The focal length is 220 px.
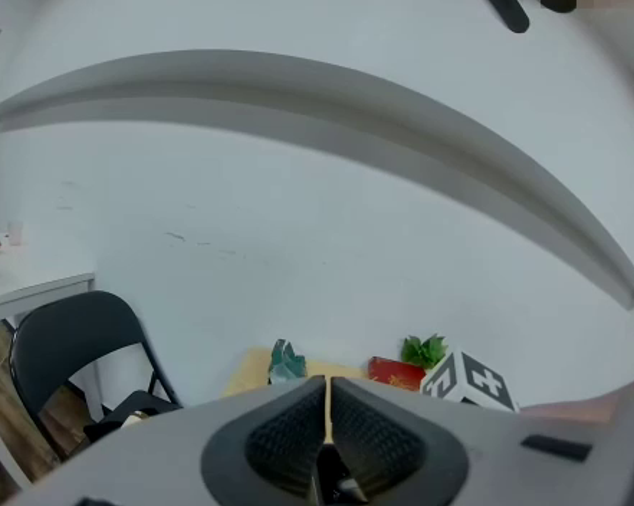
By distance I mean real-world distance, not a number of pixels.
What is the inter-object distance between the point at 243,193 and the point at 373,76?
45.2 cm

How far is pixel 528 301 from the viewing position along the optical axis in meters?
0.61

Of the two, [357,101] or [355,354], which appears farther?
[355,354]

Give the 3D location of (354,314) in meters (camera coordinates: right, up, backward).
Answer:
(0.111, -0.182, -0.622)

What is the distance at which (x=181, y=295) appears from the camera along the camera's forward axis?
24.69 inches

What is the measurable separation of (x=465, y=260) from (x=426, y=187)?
0.27 meters

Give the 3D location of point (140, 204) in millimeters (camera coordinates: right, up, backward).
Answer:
(-588, 168, -613)

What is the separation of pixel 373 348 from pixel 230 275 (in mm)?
493

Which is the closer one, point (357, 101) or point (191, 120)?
point (357, 101)

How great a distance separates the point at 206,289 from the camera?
62.5 cm

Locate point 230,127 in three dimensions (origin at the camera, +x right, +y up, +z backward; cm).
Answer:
(-26.2, 38.3, -59.5)

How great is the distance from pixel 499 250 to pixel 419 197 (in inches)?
13.96

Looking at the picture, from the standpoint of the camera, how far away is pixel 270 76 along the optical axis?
520mm

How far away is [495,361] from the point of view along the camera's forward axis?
62.8 centimetres

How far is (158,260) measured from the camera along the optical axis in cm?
62.2

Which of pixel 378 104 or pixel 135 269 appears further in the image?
pixel 135 269

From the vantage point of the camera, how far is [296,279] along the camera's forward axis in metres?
0.62

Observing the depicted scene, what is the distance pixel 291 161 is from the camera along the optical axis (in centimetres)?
59.9

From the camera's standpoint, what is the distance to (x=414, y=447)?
0.04m

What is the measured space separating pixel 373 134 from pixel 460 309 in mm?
622

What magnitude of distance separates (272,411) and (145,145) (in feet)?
2.91
